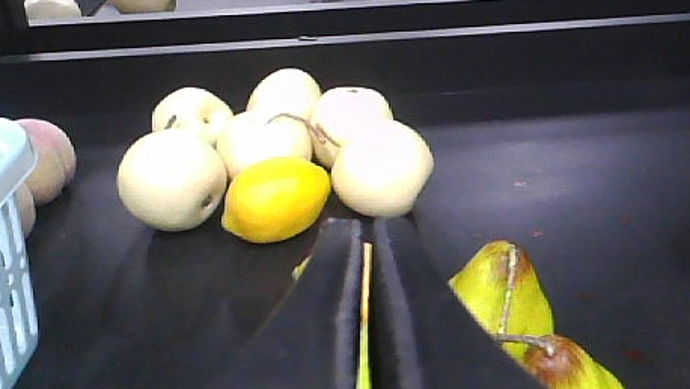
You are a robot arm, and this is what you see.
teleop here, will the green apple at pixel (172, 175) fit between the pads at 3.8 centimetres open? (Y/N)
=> N
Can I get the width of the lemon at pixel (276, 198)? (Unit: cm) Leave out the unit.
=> 8.1
